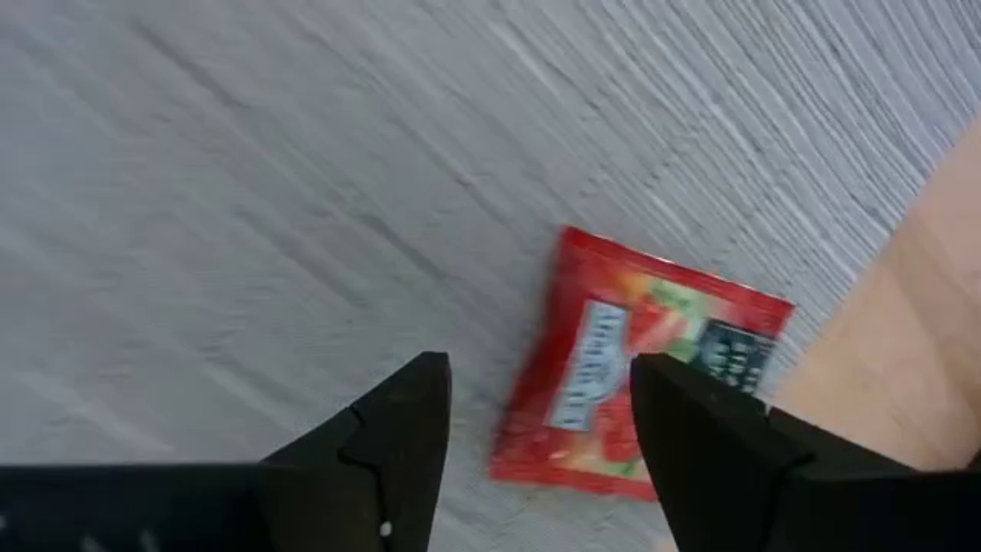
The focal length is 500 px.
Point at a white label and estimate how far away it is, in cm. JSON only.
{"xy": [598, 362], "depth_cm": 12.1}
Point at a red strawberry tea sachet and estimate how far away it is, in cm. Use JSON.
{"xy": [635, 305], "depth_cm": 12.2}
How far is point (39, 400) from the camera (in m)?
0.095
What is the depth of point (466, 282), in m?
0.114
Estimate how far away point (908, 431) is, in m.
0.162
